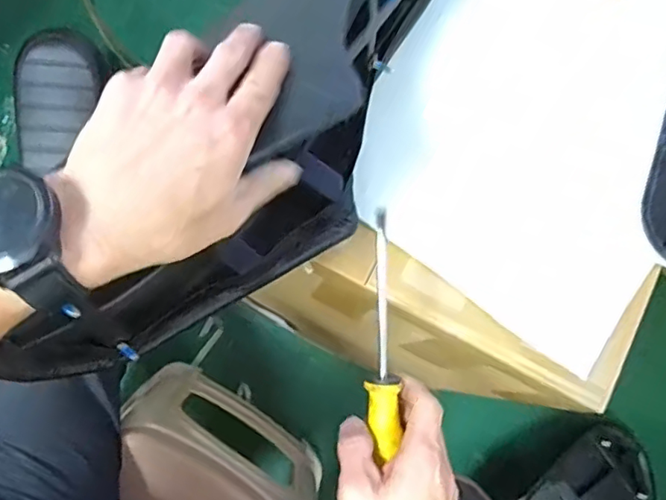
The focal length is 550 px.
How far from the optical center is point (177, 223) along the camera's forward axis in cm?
25.4

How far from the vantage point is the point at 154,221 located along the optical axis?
0.244 metres

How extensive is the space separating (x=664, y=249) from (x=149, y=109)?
41.3cm

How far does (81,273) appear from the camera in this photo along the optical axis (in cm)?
22.8

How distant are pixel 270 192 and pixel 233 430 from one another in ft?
2.477

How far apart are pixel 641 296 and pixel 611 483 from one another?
0.681 meters

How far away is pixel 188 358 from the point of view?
1.049 meters

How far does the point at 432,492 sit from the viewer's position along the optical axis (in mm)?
340

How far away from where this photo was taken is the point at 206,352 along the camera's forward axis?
41.93 inches

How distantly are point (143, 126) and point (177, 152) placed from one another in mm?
21

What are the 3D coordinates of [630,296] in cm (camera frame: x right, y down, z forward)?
(24.6, 3.9, 51.4)

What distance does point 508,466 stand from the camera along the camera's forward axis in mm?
1098

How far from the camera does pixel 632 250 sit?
0.523m

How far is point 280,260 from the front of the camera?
17.60 inches

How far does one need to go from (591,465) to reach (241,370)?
65.1 cm

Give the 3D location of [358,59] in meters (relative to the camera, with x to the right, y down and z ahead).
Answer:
(0.016, -0.161, 0.467)

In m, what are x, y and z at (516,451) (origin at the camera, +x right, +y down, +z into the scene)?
(0.329, 0.380, 1.103)
